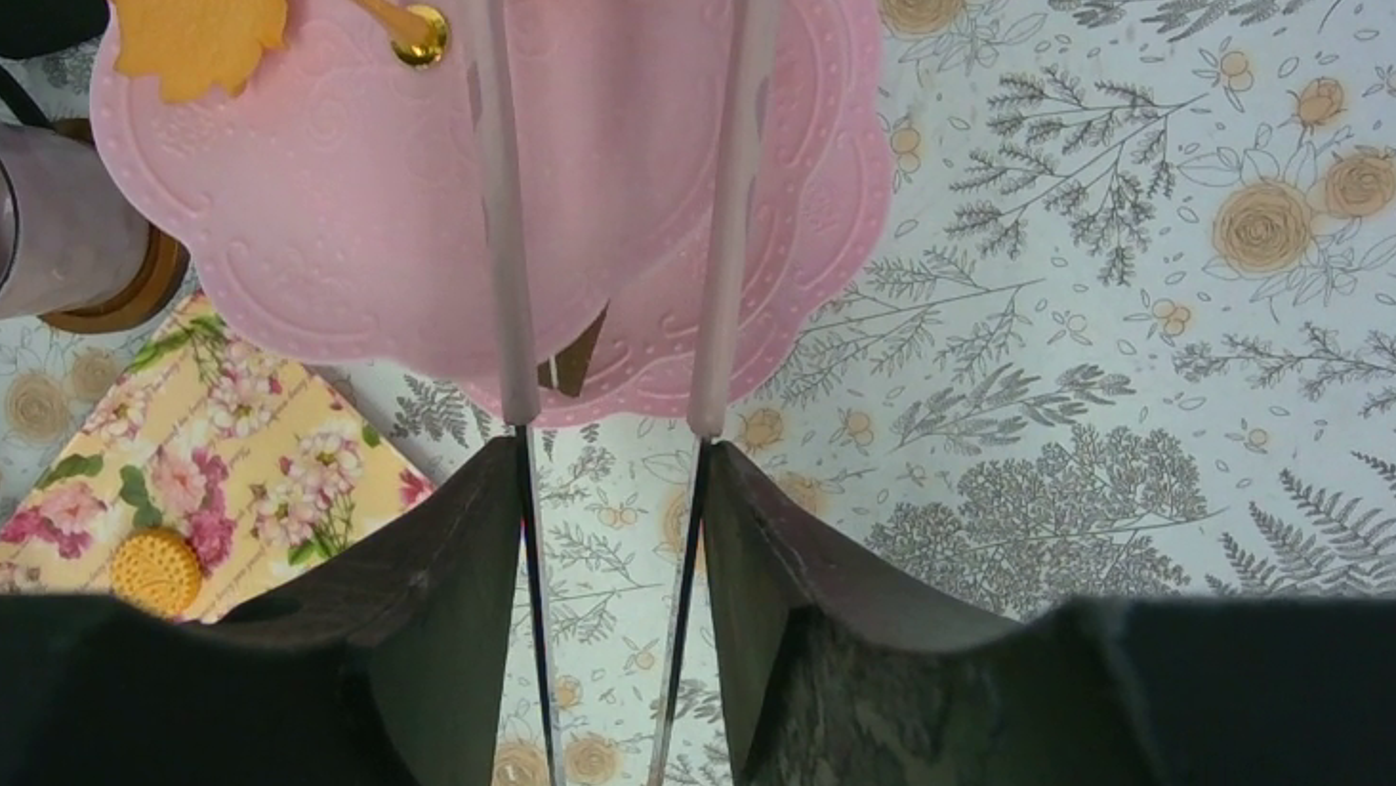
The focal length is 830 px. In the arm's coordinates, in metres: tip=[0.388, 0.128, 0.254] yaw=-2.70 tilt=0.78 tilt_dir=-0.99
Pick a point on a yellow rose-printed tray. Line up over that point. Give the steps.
Yellow rose-printed tray: pixel (224, 453)
Spot straight below the gripper: (669, 367)
Error right in the picture ≈ -0.242 m
Error up in the picture ≈ -0.061 m
Picture right, in the arm's axes = (cos(yaw), sin(yaw)) = (cos(-2.70), sin(-2.70)) = (-0.904, -0.427)
Picture up, in the arm's axes = (-sin(yaw), cos(yaw)) = (0.427, -0.904)
Move = error right · picture right + error up · picture up = -0.242 · (-0.904, -0.427) + (-0.061) · (0.427, -0.904) = (0.193, 0.158) m
Target = tip + move = (0.388, 0.128) + (0.193, 0.158) = (0.581, 0.286) m
Length of the move = √(0.193² + 0.158²) = 0.249 m
Already lined up (within 0.02 m)? 0.249 ≥ 0.02, so no
